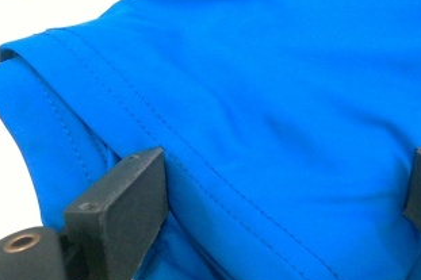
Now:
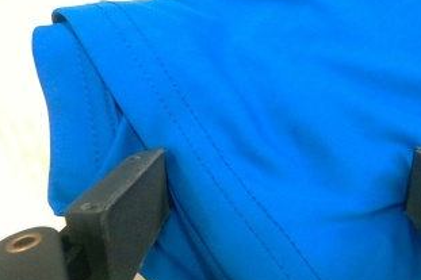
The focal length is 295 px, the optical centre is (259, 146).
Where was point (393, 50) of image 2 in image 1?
out of view
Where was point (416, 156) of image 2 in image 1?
on the gripper
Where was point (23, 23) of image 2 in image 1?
out of view
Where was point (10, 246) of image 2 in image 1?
on the gripper
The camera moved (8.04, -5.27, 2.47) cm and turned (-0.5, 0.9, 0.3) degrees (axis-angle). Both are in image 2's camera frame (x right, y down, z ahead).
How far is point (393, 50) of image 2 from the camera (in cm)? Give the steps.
In image 1: out of view, so can't triangulate
Depth ≈ 13.6 cm
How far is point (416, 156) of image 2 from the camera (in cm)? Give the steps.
In image 1: it moves with the camera, so can't triangulate
Depth ≈ 9.1 cm
